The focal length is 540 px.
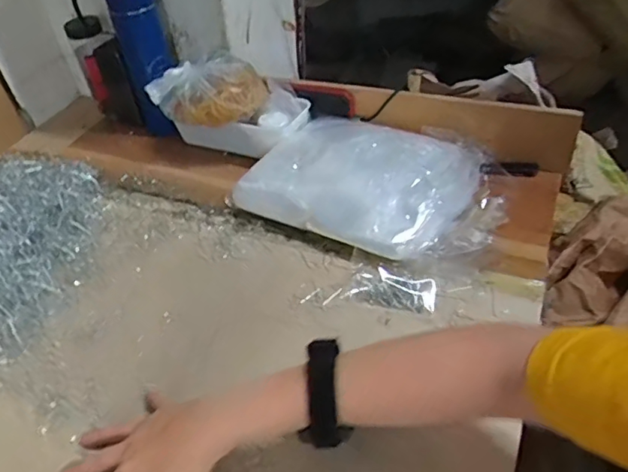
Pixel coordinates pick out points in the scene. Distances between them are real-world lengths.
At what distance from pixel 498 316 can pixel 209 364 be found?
0.946ft

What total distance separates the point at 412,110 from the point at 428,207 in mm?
170

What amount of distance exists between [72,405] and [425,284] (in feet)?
1.203

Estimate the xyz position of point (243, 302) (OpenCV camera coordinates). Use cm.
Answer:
(-7.7, 7.3, 58.8)

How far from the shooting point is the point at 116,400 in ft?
1.666

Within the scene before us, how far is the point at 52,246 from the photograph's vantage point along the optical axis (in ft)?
2.097

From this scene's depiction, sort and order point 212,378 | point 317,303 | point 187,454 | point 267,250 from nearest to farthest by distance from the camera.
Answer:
point 187,454 < point 212,378 < point 317,303 < point 267,250

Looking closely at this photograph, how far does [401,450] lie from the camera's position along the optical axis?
0.438 meters

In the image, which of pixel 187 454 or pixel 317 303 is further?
pixel 317 303

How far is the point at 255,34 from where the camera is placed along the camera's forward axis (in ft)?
2.713

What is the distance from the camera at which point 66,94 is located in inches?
36.95

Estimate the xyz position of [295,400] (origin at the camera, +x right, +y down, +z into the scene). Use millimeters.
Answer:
(-13, 119, 385)

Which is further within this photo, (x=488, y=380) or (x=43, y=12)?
(x=43, y=12)

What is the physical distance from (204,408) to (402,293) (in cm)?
24.1

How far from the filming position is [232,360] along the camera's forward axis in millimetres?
533

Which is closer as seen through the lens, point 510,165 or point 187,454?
point 187,454

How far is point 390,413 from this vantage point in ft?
1.218

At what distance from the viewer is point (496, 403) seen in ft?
1.142

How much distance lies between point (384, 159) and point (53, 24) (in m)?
0.610

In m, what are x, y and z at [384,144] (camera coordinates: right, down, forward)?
(0.084, -0.109, 0.639)

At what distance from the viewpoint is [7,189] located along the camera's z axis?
610 millimetres

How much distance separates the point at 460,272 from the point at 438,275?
25mm

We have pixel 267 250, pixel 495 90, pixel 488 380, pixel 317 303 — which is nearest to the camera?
pixel 488 380
